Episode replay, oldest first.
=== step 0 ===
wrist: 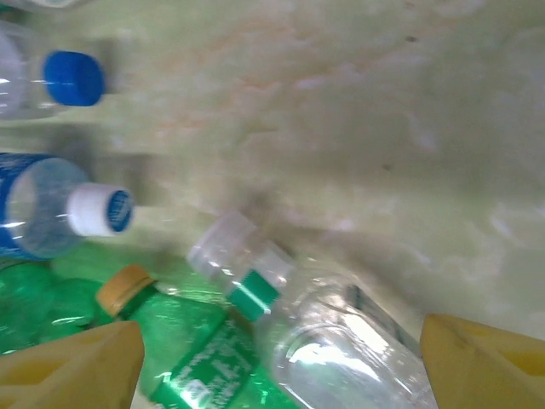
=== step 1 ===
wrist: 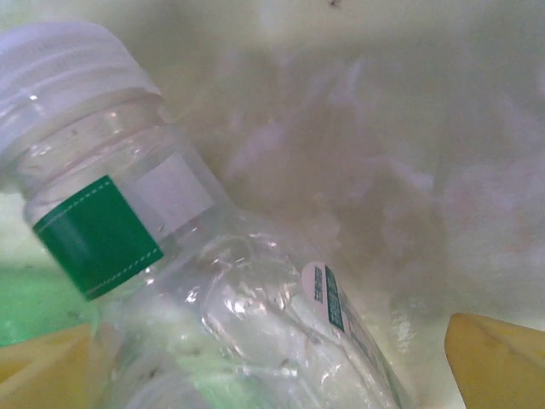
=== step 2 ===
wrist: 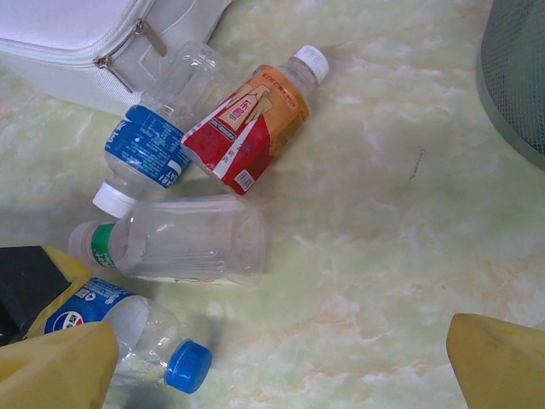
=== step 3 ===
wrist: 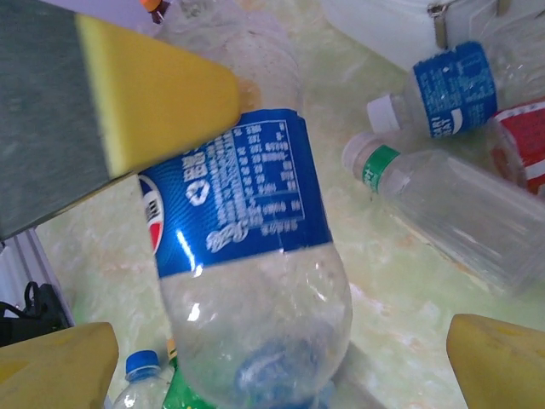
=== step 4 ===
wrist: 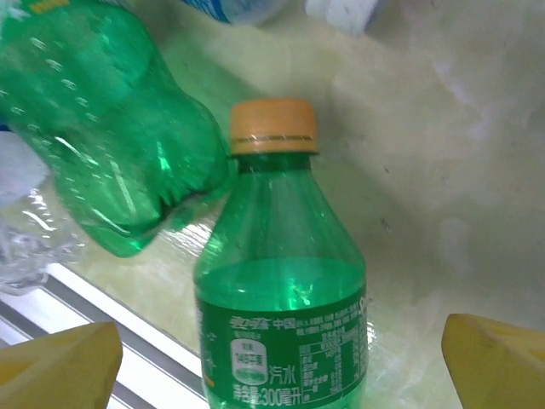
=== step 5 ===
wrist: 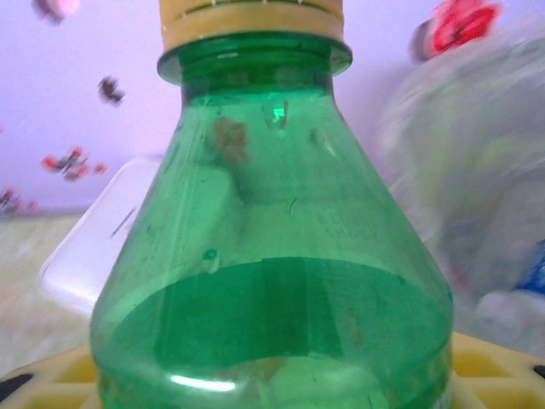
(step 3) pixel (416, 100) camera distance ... 25 cm.
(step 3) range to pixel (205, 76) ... 8 cm.
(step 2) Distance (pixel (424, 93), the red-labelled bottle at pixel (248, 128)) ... 15 cm.
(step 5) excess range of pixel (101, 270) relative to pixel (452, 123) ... 19 cm.
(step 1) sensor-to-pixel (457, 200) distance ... 10 cm.
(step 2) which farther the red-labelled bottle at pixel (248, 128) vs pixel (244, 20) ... Pixel (244, 20).
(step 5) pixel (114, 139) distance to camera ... 55 cm.
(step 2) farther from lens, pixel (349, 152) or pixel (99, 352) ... Pixel (349, 152).
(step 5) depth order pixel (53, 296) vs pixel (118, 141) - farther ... Pixel (118, 141).
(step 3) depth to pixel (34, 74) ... 7 cm.
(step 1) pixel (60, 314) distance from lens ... 12 cm.
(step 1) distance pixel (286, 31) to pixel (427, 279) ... 9 cm.
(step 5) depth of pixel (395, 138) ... 21 cm.
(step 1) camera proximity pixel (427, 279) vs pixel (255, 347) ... Pixel (255, 347).
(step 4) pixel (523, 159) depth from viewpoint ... 13 cm.
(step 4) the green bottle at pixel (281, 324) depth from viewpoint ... 9 cm.
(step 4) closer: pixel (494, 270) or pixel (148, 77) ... Pixel (148, 77).
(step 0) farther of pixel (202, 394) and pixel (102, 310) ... Pixel (102, 310).
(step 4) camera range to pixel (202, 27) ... 15 cm.
